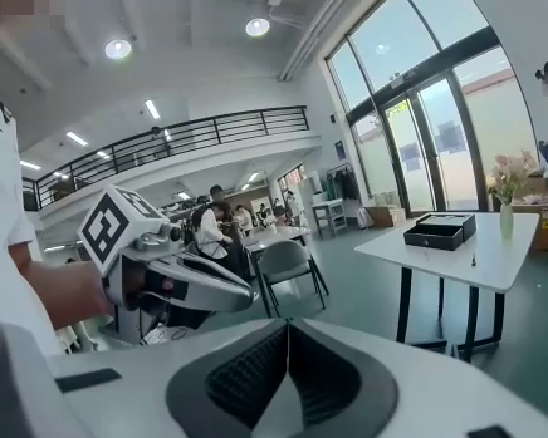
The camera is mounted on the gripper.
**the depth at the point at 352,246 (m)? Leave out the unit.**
3.13

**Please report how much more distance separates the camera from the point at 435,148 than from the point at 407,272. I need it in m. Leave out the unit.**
1.77

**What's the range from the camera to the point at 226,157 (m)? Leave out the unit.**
4.42

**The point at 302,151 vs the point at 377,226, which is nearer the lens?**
point at 377,226

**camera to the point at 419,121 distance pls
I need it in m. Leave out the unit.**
2.69

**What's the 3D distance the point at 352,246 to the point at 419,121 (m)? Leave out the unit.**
2.65

